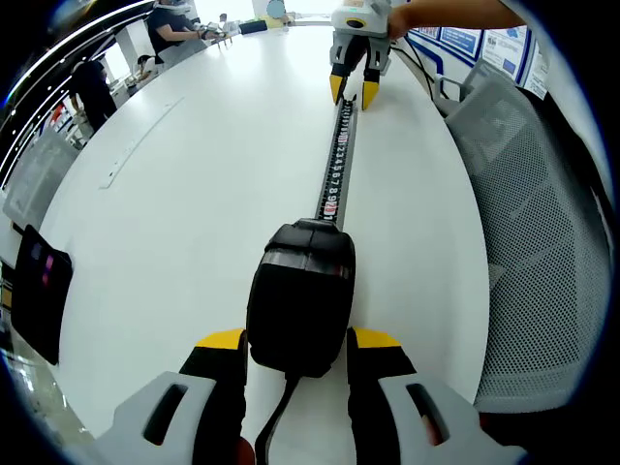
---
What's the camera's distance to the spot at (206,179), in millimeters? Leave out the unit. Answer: 224
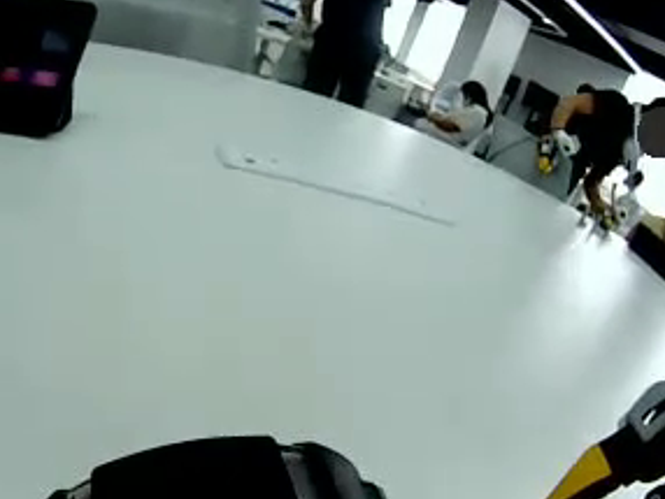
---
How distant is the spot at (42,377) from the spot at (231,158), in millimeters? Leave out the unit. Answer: 358
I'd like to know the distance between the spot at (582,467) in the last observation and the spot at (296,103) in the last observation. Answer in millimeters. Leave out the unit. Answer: 851
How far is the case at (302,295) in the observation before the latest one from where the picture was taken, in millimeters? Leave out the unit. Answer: 72
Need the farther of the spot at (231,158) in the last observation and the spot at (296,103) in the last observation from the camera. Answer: spot at (296,103) in the last observation
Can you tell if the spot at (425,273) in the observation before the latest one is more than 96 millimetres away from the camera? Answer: Yes.
